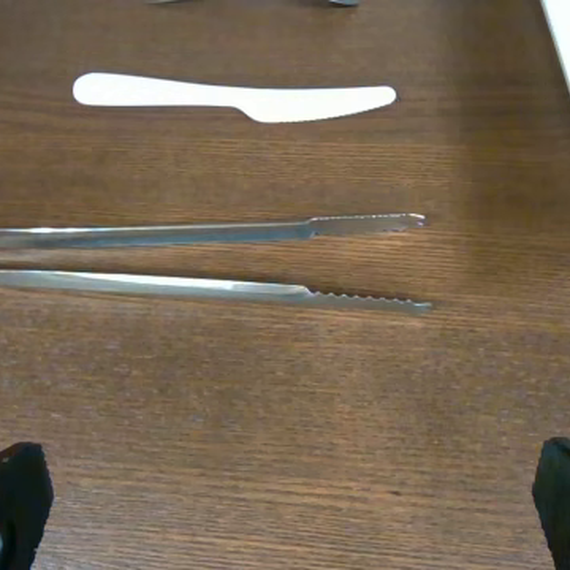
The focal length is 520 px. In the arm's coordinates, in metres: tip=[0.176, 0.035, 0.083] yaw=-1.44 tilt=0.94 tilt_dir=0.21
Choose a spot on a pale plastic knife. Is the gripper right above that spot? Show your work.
Pale plastic knife: pixel (102, 89)
Going straight down, the gripper lands at: (320, 507)
Offset right in the image ~ -0.120 m
Offset up in the image ~ 0.214 m
Image right, in the arm's axes = (cos(yaw), sin(yaw)) = (cos(-1.44), sin(-1.44)) = (0.130, -0.991)
Image up, in the arm's axes = (-sin(yaw), cos(yaw)) = (0.991, 0.130)
Move = offset right * image right + offset up * image up = -0.120 * (0.130, -0.991) + 0.214 * (0.991, 0.130) = (0.196, 0.147) m
Goal = tip + move = (0.176, 0.035) + (0.196, 0.147) = (0.372, 0.182) m
Distance to move = sqrt(0.196**2 + 0.147**2) = 0.245 m
Lined up (within 0.02 m)? 0.245 >= 0.02, so no
